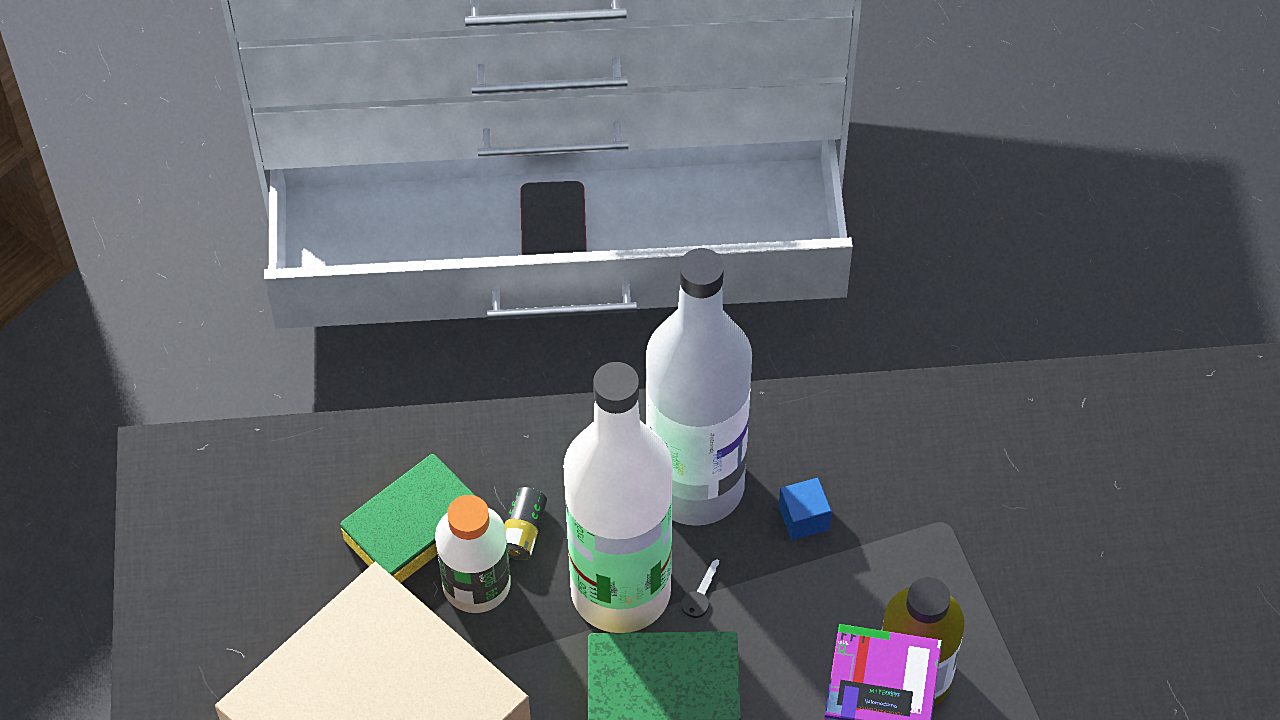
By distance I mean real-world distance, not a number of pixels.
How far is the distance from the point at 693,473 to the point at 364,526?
25.5 centimetres

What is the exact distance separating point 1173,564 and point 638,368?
1.082m

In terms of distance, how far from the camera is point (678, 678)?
6.332 feet

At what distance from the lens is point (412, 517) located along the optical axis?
2.013m

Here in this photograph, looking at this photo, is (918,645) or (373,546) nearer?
(918,645)

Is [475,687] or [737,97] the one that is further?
[737,97]

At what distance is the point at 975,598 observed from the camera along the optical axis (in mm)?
2003

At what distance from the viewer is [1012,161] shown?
3.160 meters

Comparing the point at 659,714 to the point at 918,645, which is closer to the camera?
the point at 918,645

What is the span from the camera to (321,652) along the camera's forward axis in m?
1.926

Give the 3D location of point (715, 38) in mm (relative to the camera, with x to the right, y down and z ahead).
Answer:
(78, -331, 2733)

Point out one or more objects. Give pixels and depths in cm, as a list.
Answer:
- battery (524,522): 201.1 cm
- key (699,596): 200.1 cm

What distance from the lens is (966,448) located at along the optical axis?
207.3cm

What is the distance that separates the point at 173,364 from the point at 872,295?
2.638 feet

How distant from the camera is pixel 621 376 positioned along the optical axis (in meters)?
1.755

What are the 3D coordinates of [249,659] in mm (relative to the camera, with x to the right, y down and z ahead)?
(-292, 224, 1980)

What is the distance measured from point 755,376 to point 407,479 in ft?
3.358

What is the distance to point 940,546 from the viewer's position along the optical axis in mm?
2026
